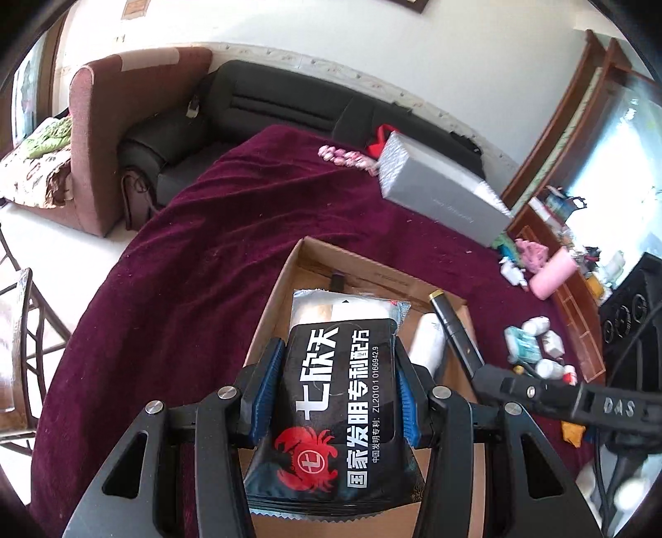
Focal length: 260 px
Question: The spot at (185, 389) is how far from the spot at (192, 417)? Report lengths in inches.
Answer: 3.7 in

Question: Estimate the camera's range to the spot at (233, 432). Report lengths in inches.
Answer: 2.5 in

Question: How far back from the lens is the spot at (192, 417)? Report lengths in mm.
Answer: 68 mm

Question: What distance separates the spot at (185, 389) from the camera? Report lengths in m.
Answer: 0.141 m

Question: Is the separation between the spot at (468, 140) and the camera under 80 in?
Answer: yes

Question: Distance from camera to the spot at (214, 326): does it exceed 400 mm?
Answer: no

